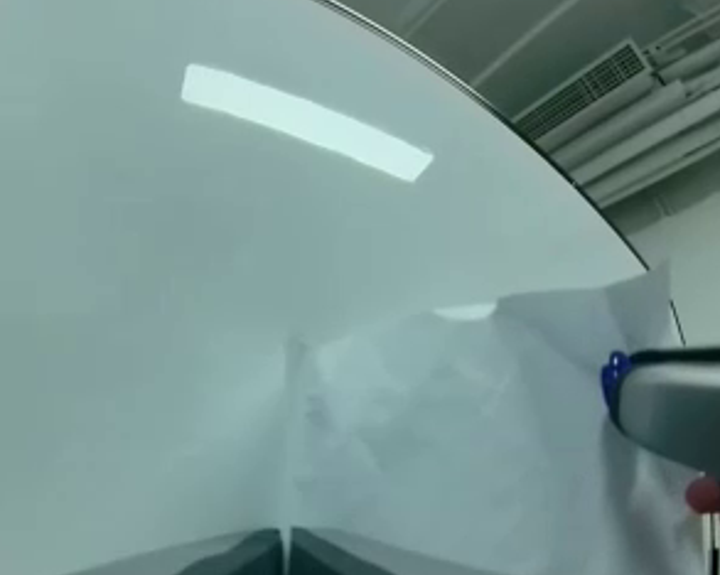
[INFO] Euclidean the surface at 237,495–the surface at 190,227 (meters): 0.094
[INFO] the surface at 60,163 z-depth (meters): 0.103
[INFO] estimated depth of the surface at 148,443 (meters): 0.086
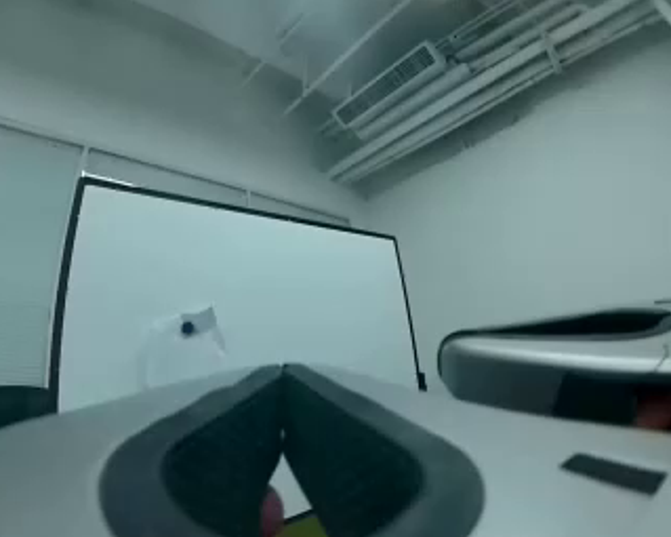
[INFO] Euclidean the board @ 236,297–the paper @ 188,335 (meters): 0.164
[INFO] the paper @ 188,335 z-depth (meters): 0.694
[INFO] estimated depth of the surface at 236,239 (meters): 0.845
